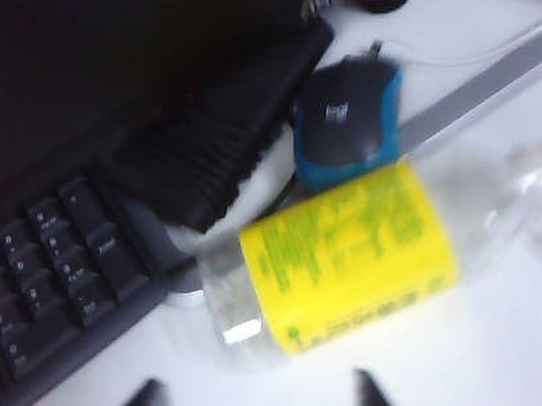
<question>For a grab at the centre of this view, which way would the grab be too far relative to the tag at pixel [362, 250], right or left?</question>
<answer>left</answer>
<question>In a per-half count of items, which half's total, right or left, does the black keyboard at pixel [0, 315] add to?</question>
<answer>left</answer>
